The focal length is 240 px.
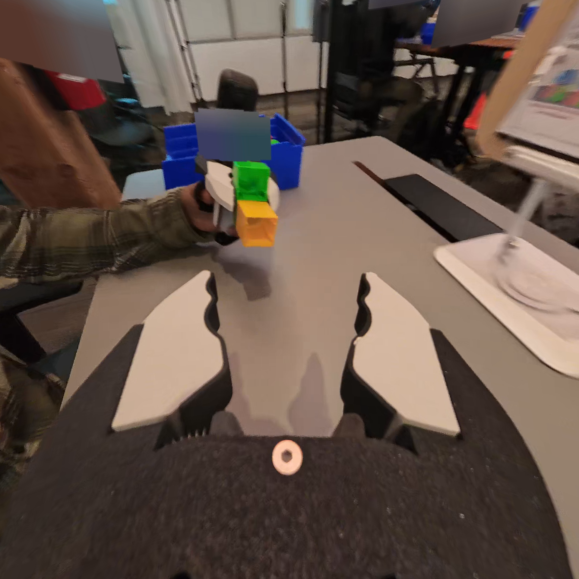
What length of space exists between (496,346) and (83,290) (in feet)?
6.010

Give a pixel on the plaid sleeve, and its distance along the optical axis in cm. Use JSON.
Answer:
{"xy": [78, 238], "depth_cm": 35.5}

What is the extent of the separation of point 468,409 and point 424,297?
316 millimetres

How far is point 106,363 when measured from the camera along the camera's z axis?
7.3 cm

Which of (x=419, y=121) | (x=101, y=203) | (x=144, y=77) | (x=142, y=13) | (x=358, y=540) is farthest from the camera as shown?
(x=144, y=77)

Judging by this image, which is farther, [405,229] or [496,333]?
[405,229]

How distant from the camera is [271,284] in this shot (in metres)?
0.369

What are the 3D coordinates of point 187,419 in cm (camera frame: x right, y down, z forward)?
(-2.6, 3.4, 6.3)

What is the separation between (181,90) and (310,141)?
2.499 meters

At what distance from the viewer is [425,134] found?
228.5cm

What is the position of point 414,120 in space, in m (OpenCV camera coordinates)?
(1.152, -1.557, 2.233)

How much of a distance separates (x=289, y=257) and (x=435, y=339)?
1.108ft

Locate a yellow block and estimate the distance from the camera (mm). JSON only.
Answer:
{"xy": [256, 226], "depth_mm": 225}

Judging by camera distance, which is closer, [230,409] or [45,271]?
[230,409]

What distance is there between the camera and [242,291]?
0.363 m

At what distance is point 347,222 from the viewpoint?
47.2 centimetres

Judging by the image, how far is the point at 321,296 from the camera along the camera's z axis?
1.148 ft

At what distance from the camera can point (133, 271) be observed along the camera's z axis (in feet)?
1.309

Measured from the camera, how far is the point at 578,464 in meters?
0.213
